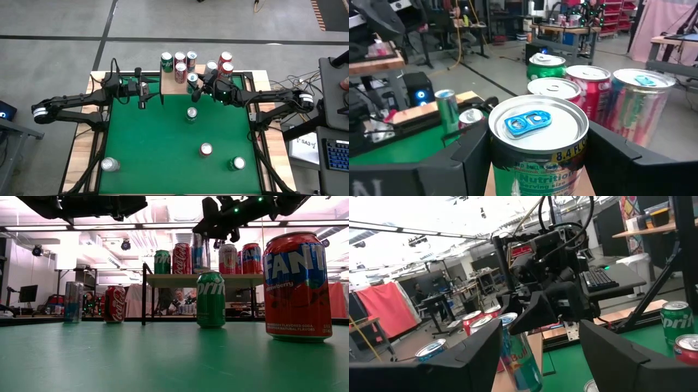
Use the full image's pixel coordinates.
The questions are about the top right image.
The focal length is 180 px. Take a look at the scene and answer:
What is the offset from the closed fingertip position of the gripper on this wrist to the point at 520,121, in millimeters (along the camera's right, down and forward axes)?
(-12, -6, -21)

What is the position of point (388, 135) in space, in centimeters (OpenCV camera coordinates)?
(-38.2, 11.1, 50.1)

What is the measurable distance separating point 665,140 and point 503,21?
4.790 metres

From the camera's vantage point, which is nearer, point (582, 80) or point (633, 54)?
point (582, 80)

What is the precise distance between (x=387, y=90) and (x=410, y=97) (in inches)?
25.76

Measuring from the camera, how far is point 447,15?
3547 mm

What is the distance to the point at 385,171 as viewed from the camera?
34 mm

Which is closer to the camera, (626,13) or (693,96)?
(693,96)

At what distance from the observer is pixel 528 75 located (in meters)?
0.274

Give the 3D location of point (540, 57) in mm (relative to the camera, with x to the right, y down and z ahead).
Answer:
(28, -61, 276)

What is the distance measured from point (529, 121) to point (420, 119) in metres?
0.599

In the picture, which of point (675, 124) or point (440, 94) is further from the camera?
point (675, 124)

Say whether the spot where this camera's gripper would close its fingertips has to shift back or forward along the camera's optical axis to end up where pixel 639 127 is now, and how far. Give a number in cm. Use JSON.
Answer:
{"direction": "forward", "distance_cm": 6.4}

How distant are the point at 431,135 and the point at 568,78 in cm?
47.7

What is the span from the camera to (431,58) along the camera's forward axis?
4064mm

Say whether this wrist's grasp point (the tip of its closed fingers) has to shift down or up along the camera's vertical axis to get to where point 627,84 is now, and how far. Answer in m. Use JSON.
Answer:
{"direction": "up", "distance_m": 0.030}

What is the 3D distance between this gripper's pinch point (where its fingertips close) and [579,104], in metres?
0.078

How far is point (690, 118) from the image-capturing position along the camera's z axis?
195.5 centimetres

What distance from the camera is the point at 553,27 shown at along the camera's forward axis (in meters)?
3.142

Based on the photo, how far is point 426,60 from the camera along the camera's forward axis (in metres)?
3.667

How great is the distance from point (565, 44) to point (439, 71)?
2.447 meters

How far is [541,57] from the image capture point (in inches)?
10.86

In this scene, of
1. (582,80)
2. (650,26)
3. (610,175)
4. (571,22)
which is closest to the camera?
(610,175)

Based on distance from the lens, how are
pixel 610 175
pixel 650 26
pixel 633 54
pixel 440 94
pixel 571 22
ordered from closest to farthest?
pixel 610 175, pixel 440 94, pixel 571 22, pixel 650 26, pixel 633 54

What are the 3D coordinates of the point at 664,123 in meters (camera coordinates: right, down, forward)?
(1.507, 0.293, 1.865)

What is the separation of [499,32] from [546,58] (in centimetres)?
536.3

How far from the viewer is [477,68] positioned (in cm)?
353.8
